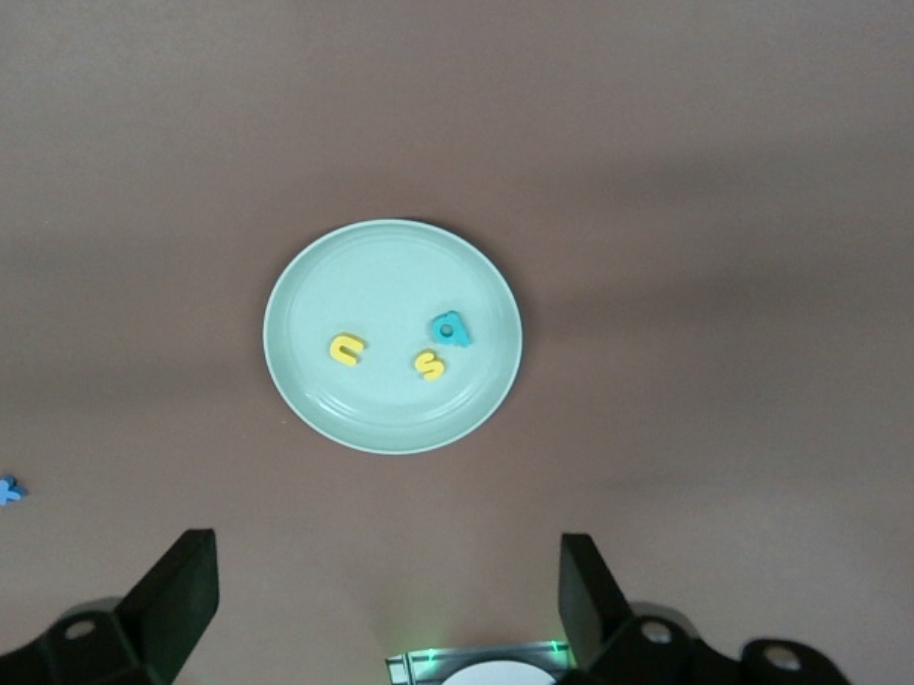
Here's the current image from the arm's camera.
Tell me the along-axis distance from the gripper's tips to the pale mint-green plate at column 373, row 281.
299 mm

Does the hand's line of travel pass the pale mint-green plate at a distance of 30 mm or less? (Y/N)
N

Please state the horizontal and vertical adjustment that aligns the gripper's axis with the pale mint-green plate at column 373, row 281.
left: 32 mm, up: 65 mm

